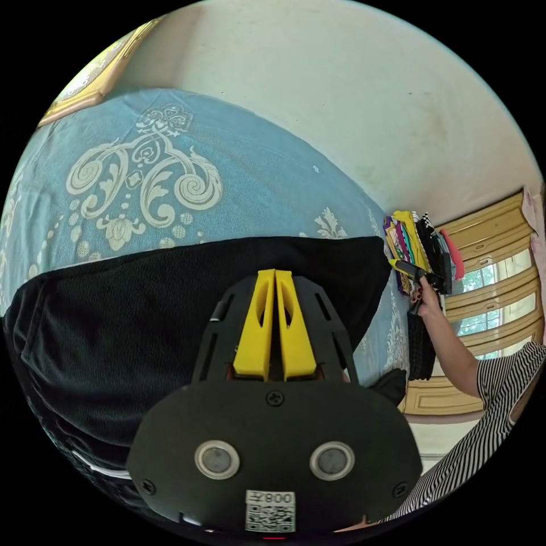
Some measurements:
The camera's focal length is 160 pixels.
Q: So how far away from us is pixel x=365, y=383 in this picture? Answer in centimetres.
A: 41 cm.
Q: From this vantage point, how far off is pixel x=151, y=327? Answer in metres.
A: 0.16 m.
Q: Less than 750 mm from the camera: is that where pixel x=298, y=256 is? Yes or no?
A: Yes.
